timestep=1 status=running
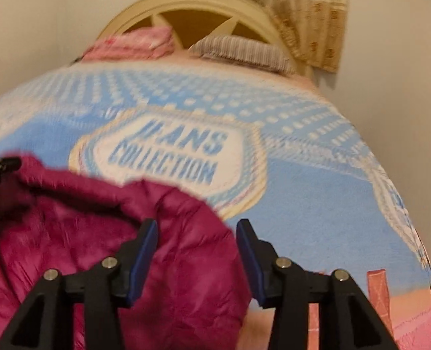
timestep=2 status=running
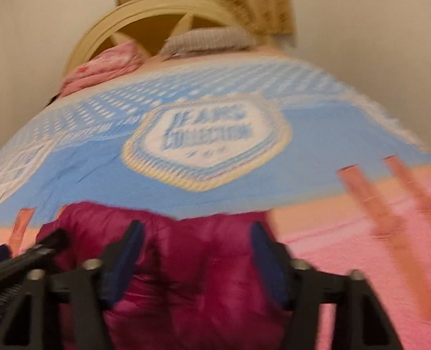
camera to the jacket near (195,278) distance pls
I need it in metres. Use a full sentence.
The jacket near (195,278) lies at roughly 0.136 meters from the camera.
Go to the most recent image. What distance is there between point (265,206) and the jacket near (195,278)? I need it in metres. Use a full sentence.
Between point (265,206) and the jacket near (195,278), the distance is 0.147 meters.
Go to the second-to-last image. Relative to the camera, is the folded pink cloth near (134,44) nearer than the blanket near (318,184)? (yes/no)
no
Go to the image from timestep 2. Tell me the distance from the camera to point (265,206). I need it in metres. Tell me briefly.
From the lens, point (265,206) is about 0.255 meters away.
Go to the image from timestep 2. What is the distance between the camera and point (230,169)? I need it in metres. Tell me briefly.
By my estimate, point (230,169) is 0.314 meters from the camera.
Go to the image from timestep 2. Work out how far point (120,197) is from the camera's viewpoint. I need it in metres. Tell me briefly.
The camera sees point (120,197) at a depth of 0.285 meters.
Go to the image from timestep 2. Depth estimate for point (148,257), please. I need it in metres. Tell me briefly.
Point (148,257) sits 0.130 meters from the camera.
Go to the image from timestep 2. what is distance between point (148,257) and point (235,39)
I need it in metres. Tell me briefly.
The distance separating point (148,257) and point (235,39) is roughly 1.362 meters.
